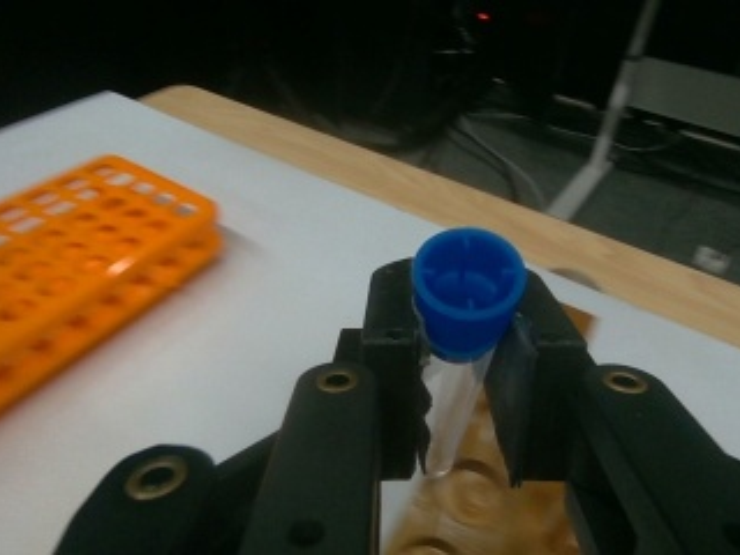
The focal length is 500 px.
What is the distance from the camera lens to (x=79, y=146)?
19.83 inches

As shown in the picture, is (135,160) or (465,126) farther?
(465,126)

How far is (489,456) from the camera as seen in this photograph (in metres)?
0.25

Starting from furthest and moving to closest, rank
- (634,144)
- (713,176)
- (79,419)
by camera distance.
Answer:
(634,144), (713,176), (79,419)

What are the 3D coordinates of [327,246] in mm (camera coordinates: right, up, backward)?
(-32, 24, -395)

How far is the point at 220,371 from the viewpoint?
0.31 meters

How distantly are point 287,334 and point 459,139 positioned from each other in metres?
1.63

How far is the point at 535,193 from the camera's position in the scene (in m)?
1.58

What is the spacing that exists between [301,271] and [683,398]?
0.26 m

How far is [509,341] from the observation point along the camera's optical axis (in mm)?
82

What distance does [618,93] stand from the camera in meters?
1.44

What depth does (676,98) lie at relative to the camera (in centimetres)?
138.9

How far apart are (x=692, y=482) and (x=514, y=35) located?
2063 millimetres

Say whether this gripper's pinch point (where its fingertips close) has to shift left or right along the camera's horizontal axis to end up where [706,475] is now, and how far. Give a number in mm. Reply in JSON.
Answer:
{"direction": "right", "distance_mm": 19}

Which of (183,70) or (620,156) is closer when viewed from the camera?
(183,70)

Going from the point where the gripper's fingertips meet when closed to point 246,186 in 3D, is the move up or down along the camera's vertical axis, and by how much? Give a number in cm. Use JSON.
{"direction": "up", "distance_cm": 8.8}

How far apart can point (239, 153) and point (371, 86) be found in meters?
1.16

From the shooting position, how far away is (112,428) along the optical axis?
0.28 m

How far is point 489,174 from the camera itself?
1.65 m

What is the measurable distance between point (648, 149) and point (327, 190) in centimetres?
169.1

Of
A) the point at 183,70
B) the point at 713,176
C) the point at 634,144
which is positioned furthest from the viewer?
the point at 634,144

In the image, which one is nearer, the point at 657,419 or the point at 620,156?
the point at 657,419

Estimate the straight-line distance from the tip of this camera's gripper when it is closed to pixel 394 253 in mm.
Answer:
280

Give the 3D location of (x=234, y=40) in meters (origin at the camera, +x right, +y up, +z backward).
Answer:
(-0.399, 0.705, -1.513)

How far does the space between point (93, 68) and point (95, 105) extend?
30.78 inches

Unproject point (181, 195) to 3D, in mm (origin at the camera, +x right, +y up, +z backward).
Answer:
(-130, 57, -358)

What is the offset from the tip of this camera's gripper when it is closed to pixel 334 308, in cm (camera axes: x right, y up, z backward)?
(-4.0, -1.5, -23.4)
